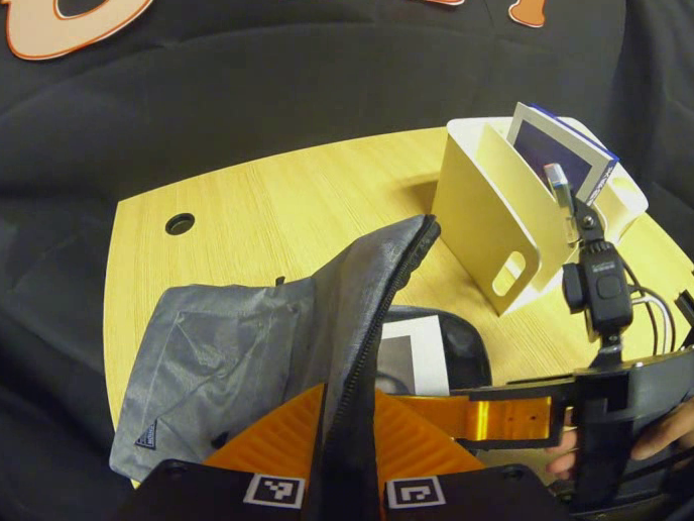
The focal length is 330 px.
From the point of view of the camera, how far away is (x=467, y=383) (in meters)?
0.308

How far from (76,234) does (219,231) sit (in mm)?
391

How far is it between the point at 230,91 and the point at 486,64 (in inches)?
21.24

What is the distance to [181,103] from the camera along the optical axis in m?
0.448

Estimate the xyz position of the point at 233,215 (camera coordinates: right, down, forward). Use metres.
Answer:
(-0.195, -0.088, 0.525)

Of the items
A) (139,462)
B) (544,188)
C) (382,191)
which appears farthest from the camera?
(382,191)

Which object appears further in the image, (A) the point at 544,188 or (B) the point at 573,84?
(B) the point at 573,84

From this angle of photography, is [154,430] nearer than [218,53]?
Yes

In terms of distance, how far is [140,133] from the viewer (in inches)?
18.04

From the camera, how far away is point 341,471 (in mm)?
80

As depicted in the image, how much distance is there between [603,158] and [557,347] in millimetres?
297

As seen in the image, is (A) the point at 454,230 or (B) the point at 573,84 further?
(B) the point at 573,84

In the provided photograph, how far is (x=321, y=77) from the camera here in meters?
0.517

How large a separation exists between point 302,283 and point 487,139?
36.8cm

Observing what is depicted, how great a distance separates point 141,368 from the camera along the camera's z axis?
12.23 inches

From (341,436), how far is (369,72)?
0.663 m

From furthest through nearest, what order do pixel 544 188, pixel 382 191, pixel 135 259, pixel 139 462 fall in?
pixel 382 191 → pixel 135 259 → pixel 544 188 → pixel 139 462

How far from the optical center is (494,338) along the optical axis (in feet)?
1.279

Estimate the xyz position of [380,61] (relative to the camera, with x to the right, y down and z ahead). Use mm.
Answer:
(69, -444, 520)

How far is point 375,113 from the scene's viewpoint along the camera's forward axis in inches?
25.05

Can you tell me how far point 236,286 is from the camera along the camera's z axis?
40.2 cm

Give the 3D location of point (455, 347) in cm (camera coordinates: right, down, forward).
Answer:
(12.5, 11.4, 34.4)

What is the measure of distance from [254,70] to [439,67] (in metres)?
0.376
